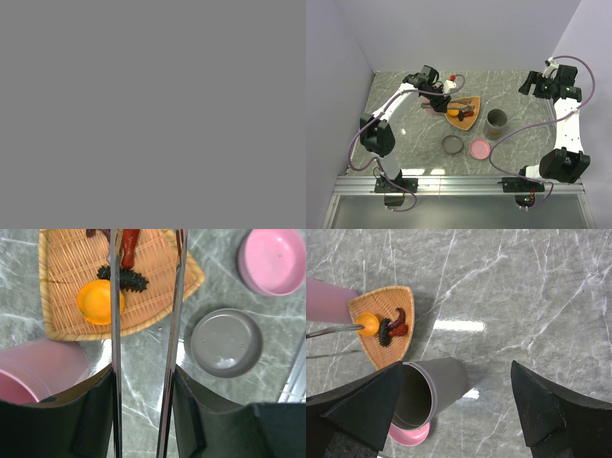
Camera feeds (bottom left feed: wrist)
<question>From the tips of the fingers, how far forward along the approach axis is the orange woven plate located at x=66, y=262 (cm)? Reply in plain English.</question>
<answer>The forward distance from the fingertips along the approach axis to the orange woven plate located at x=66, y=262 is 17.2 cm.</answer>
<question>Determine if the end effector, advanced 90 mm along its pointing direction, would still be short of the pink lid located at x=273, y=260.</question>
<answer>Yep.</answer>
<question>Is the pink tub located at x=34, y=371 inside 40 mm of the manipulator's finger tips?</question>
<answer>Nope.</answer>
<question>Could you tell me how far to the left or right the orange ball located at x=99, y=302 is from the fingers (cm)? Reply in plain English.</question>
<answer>The side offset from the fingertips to the orange ball located at x=99, y=302 works out to 6.9 cm to the left.</answer>
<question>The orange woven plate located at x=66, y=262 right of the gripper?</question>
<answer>Nope.</answer>
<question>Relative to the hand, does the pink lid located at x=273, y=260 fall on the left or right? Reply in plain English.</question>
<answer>The pink lid located at x=273, y=260 lies to the gripper's right.</answer>
